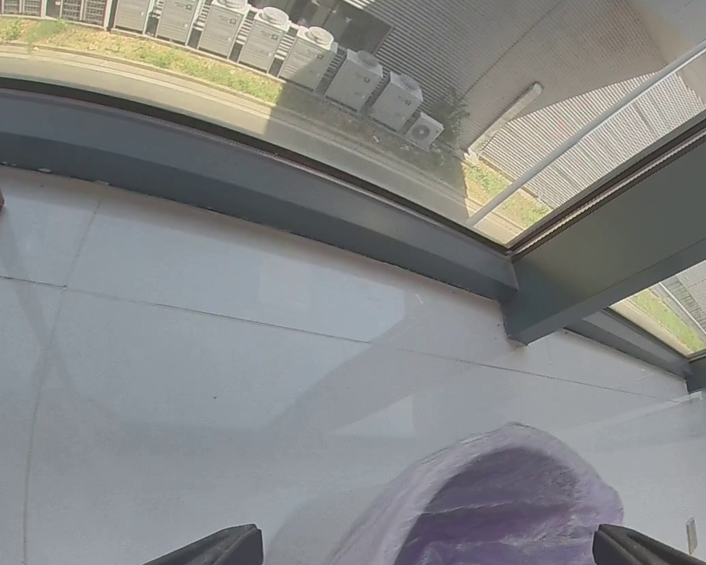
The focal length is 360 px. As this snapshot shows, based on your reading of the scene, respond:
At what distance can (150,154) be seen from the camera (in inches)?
15.14

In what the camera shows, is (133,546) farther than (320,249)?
No

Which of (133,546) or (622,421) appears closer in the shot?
(133,546)

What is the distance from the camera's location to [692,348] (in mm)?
1143

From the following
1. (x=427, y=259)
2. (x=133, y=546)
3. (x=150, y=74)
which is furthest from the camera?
(x=427, y=259)

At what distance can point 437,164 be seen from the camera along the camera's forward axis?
19.81 inches

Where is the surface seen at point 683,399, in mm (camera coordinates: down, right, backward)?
(454, 1461, -1115)

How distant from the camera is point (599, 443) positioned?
24.21 inches

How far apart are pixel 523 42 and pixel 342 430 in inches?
19.10

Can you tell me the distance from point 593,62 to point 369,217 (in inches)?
13.76

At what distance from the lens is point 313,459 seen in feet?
1.147

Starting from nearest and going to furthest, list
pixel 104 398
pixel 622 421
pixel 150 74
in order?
pixel 104 398
pixel 150 74
pixel 622 421

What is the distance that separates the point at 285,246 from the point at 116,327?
0.223 meters

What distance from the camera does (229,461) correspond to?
0.312 m

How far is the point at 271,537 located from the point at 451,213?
1.726 feet

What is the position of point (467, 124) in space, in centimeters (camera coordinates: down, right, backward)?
(-21.2, 14.2, -44.8)

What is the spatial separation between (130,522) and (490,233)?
0.651 metres

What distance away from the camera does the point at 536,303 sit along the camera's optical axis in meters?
0.562

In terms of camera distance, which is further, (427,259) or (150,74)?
(427,259)

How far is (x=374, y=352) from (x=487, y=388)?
0.211 metres

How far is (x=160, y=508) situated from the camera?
263mm

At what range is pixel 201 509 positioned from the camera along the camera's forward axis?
27.8 cm

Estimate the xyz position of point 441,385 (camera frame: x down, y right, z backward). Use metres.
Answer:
(0.145, 0.125, -0.484)
